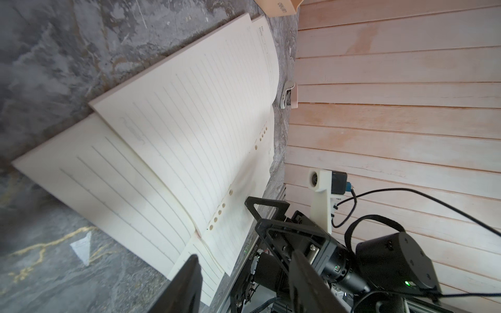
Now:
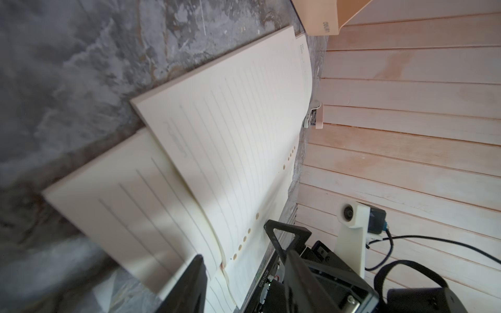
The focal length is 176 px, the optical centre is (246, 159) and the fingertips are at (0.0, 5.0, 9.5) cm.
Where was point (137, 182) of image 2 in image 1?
[93, 156]
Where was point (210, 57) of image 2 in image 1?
[155, 47]
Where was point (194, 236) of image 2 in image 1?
[161, 206]
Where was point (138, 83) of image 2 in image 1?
[84, 75]
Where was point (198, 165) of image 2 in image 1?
[156, 149]
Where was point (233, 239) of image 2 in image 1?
[203, 210]
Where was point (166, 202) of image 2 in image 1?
[126, 175]
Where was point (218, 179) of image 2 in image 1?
[177, 159]
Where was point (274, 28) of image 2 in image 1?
[226, 14]
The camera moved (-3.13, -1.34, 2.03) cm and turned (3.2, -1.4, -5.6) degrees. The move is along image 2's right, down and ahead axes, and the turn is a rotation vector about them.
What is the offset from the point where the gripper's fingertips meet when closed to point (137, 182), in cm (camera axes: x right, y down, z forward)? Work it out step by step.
Match in image 1: (93, 156)
Lens distortion: small
Corrected for the turn = (93, 156) rotated by (-3.2, 1.4, 5.6) degrees = (101, 151)
Parallax in x = 101 - 137 = -36 px
Pixels from centre = 101 - 246 = -145 px
Depth = (focal length × move right - pixels from centre × move ahead) / parallax = (176 × (-3.13) - (-145) × 2.03) / (-36) = (-550.88 - (-294.35)) / (-36) = -256.53 / (-36) = 7.1 cm
Right of the camera = (x - centre x) × depth / focal length = (137 - 246) × 7.1 / 176 = -4.4 cm
Down from the camera = (y - centre y) × depth / focal length = (182 - 159) × 7.1 / 176 = 0.9 cm
From the fingertips = (right, down, depth) - fingertips = (-4.4, 0.9, 7.1) - (0.0, 5.0, 9.5) = (-4.4, -4.1, -2.4) cm
Between the fingers? no
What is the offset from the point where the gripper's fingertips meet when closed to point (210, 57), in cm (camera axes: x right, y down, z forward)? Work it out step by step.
Match in image 1: (155, 47)
Lens distortion: small
Corrected for the turn = (155, 47) rotated by (-3.2, 1.4, 5.6) degrees = (174, 54)
Parallax in x = 174 - 210 = -36 px
Pixels from centre = 174 - 246 = -72 px
Depth = (focal length × move right - pixels from centre × move ahead) / parallax = (176 × (-3.13) - (-72) × 2.03) / (-36) = (-550.88 - (-146.16)) / (-36) = -404.72 / (-36) = 11.2 cm
Right of the camera ≈ -2.2 cm
Down from the camera ≈ -6.2 cm
From the fingertips = (right, down, depth) - fingertips = (-2.2, -6.2, 11.2) - (0.0, 5.0, 9.5) = (-2.2, -11.2, 1.7) cm
Between the fingers? no
